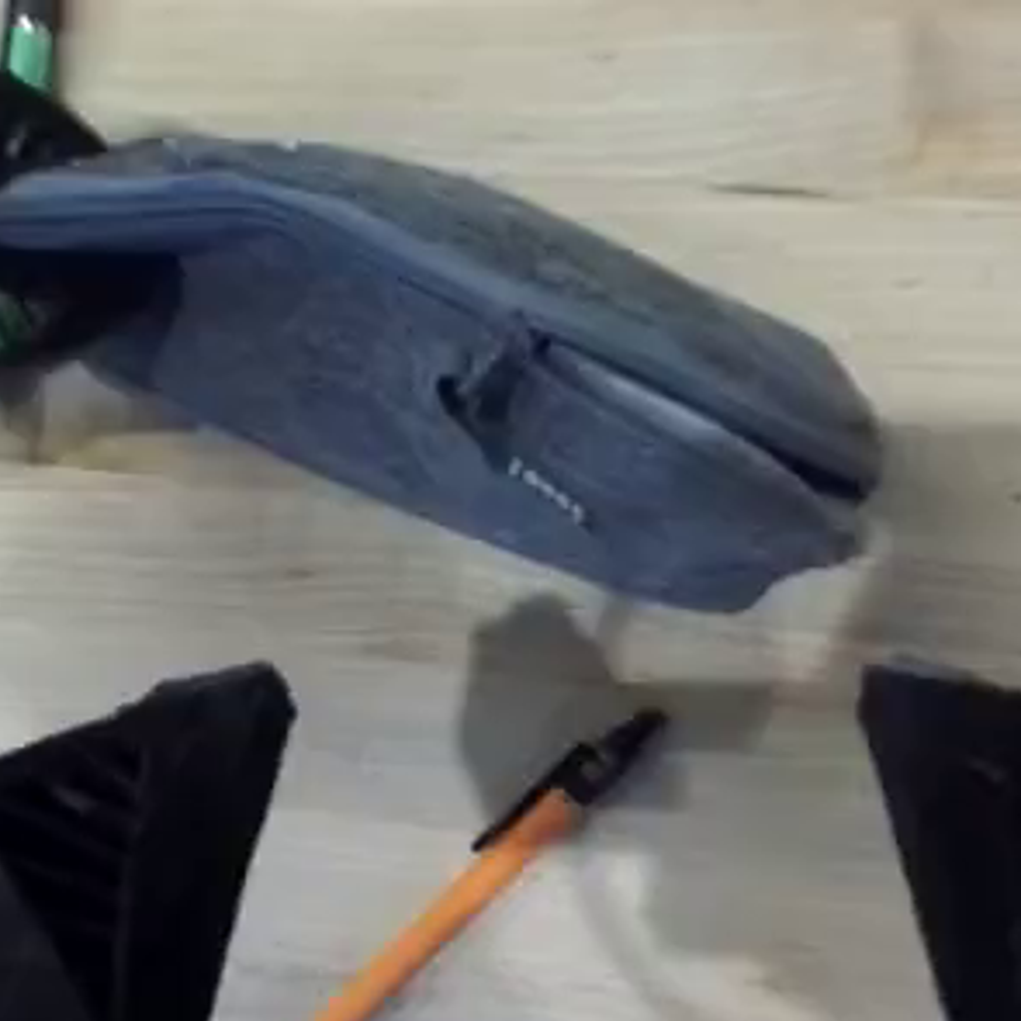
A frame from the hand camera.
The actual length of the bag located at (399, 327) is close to 197 mm.
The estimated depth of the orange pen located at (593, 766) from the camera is 339 mm.
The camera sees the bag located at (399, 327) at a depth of 278 mm.
